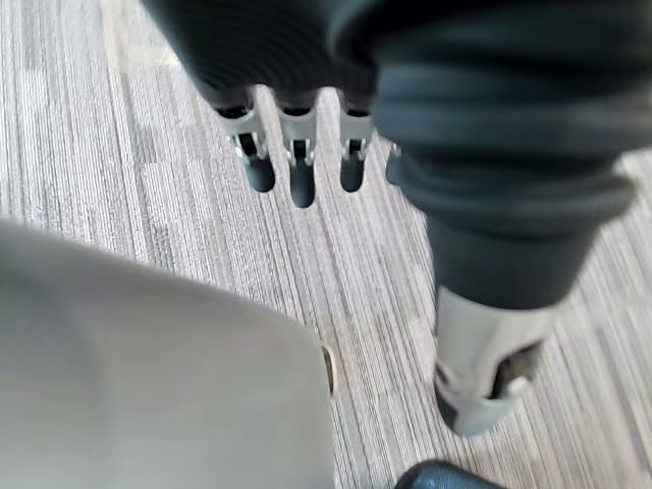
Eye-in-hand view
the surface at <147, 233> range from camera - 46.1cm
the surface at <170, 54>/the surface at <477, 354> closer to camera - the surface at <477, 354>
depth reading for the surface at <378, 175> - 61.8cm
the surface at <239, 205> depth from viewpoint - 51.7cm
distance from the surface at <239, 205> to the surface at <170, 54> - 30.5cm
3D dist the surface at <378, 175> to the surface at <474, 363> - 56.8cm
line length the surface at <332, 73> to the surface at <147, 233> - 47.9cm
